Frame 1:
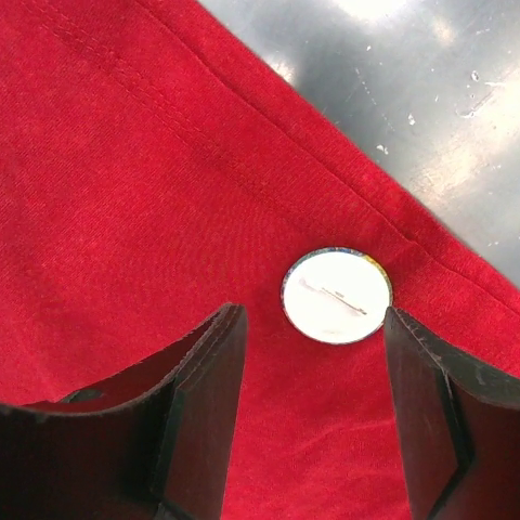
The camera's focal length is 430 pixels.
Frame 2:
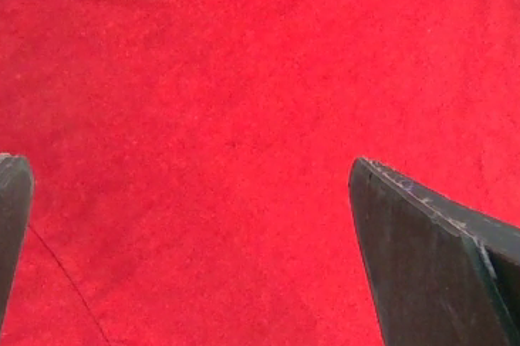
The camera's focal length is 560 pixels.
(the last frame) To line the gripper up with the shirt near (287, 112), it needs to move 6.7 cm right.
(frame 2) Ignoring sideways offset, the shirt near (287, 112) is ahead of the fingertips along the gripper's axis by 16.9 cm.
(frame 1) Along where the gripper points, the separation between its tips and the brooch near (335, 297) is 1.4 cm.
